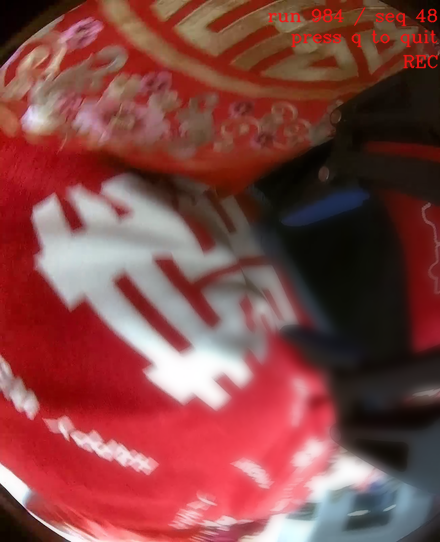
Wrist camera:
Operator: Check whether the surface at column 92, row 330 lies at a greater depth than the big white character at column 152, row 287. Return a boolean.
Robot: false
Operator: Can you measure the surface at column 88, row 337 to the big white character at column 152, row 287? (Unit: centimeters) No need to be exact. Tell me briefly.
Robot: Looks like 8 centimetres.
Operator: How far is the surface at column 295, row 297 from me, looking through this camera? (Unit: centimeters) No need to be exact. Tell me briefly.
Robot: It's about 32 centimetres away.
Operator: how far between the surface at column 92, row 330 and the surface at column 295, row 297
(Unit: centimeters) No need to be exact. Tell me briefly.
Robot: Looks like 28 centimetres.
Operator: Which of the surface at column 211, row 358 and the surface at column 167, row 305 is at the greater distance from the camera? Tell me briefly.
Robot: the surface at column 211, row 358
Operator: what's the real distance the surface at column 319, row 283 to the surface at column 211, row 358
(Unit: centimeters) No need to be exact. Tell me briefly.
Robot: ~18 centimetres
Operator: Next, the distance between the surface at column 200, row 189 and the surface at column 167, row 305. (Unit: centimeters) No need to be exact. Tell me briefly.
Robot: Best guess: 16 centimetres.
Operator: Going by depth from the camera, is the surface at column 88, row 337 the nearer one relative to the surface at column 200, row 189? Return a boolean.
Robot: true
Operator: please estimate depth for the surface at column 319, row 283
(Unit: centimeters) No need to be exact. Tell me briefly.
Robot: It's 28 centimetres away.
